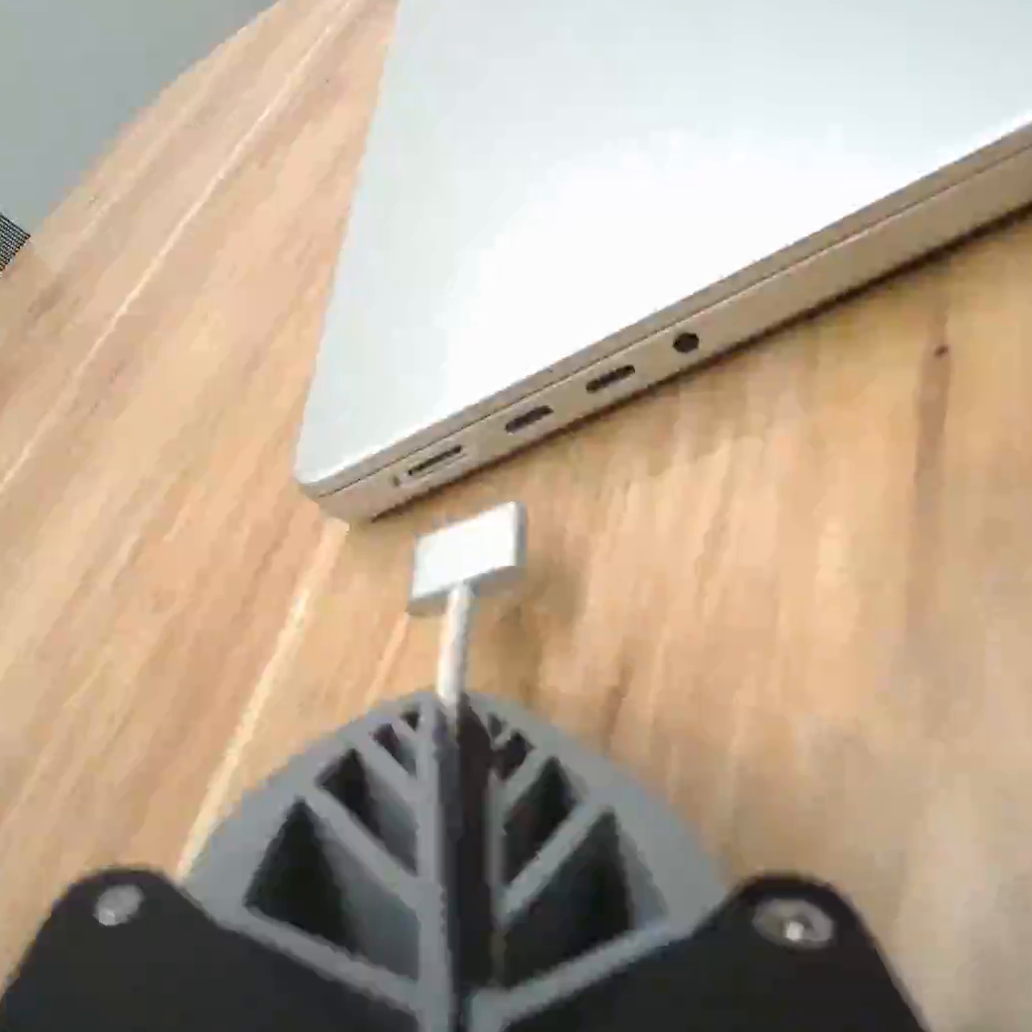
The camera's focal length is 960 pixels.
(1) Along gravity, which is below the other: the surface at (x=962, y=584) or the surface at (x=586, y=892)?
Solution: The surface at (x=962, y=584)
